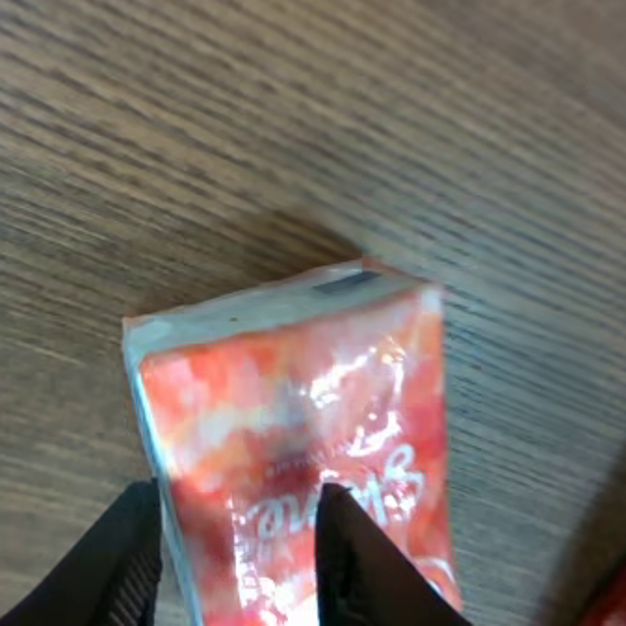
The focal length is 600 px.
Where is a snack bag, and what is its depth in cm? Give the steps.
Location: (286, 374)
Edges: (152, 466), (445, 429)
Span in pixels = √((445 - 152)² + (466 - 429)²) = 295 px
Physical span ≈ 4.9 cm
Depth = focal length × physical span / span in pixels = 600 × 4.9 / 295 = 10.0 cm
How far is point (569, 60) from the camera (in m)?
0.122
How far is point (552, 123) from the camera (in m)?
0.125
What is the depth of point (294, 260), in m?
0.119
